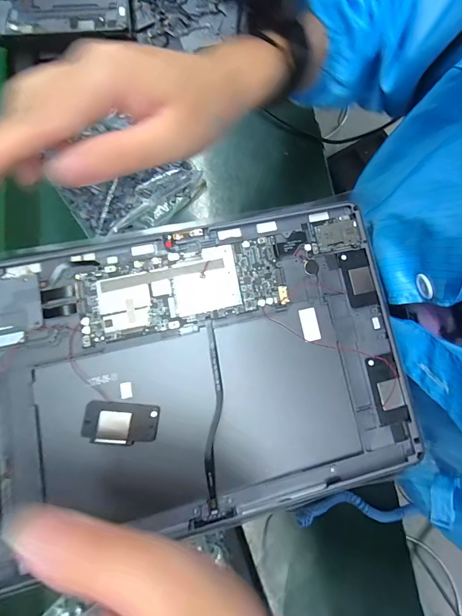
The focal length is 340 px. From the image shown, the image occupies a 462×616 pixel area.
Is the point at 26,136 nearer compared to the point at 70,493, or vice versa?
the point at 26,136

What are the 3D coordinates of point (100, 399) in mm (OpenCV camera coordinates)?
(-72, 48, 218)

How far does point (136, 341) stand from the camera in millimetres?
218

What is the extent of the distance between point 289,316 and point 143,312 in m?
0.090

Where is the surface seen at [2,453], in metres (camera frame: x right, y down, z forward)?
(-0.120, 0.073, 0.218)

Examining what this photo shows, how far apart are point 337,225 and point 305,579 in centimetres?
36.9

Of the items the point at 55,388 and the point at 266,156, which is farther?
the point at 266,156

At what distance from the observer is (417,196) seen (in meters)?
0.230

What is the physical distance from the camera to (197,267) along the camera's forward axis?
0.705ft

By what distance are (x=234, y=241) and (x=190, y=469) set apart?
0.438 feet

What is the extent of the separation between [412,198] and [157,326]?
0.206 meters

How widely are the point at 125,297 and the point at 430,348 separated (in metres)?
0.210

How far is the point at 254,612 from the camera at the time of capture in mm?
157

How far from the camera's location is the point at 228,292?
0.710ft

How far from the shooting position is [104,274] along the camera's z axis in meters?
0.216

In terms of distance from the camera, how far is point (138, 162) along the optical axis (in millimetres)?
158

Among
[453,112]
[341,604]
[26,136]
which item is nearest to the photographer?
[26,136]

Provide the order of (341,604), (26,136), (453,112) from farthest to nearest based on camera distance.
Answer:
(341,604)
(453,112)
(26,136)

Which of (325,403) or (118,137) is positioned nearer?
(118,137)

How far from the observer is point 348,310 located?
0.218 metres

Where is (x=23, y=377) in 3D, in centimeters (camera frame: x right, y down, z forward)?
(-11.5, 3.4, 21.8)

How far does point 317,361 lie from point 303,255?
2.67 inches

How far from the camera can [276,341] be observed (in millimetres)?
223
